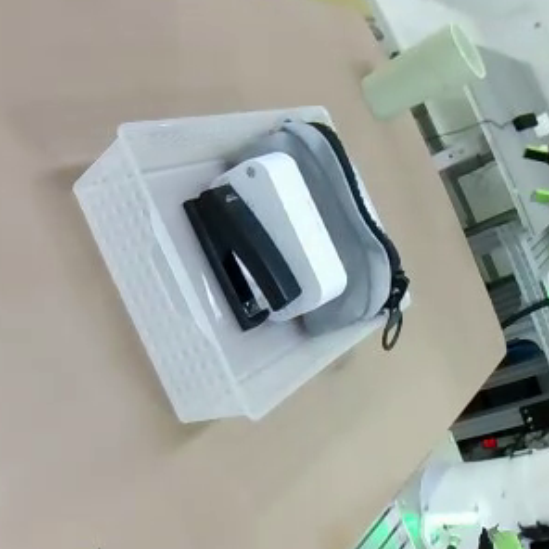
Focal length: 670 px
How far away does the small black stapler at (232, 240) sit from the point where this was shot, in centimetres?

53.5 cm

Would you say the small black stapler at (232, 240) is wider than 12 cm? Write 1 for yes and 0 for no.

0

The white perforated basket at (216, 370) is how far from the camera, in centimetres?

43.7 cm

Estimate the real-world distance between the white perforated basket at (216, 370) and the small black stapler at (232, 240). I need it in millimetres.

142 mm

